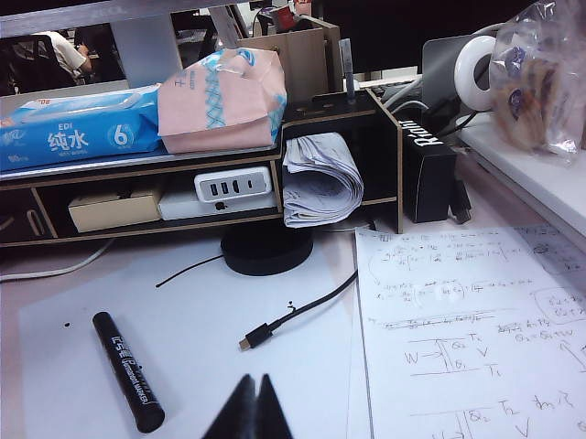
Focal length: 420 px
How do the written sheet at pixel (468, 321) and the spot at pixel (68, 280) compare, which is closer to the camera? written sheet at pixel (468, 321)
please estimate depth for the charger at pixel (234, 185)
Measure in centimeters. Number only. 42.9
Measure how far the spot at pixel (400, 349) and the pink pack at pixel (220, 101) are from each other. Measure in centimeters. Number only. 27.2
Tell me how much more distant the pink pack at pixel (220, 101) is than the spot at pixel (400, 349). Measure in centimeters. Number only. 8.8
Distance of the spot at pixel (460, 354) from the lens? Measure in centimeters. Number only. 30.0
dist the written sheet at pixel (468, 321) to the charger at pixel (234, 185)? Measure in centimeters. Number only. 25.1
